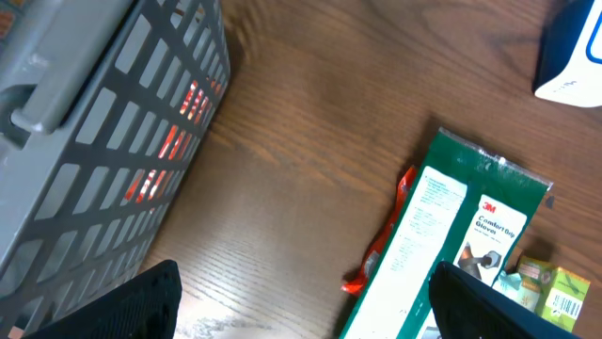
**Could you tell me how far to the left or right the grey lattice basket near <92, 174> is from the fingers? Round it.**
0.11m to the left.

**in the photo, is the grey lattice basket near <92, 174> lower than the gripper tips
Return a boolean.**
False.

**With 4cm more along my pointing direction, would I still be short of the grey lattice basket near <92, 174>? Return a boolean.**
true

